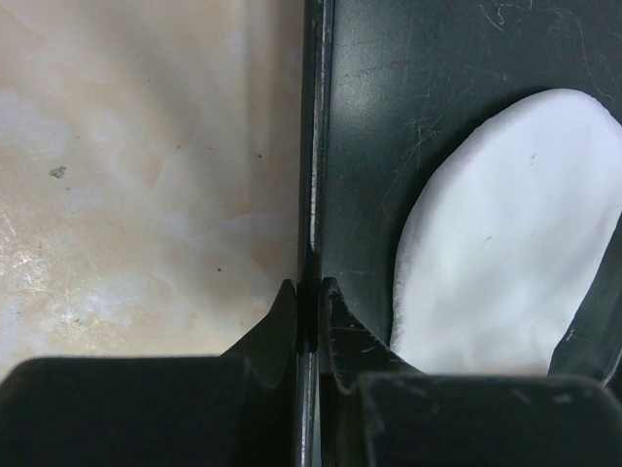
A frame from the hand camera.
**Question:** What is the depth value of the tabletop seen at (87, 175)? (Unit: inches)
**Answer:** Around 4.6 inches.

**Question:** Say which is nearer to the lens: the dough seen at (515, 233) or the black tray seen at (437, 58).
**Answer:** It's the black tray.

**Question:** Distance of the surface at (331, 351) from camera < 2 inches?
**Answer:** no

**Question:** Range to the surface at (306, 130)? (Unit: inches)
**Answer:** The depth is 5.1 inches.

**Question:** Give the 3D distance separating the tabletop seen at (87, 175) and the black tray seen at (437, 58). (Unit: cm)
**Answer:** Best guess: 11.5 centimetres.

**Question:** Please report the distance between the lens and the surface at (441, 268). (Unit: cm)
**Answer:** 16.4 centimetres, roughly.

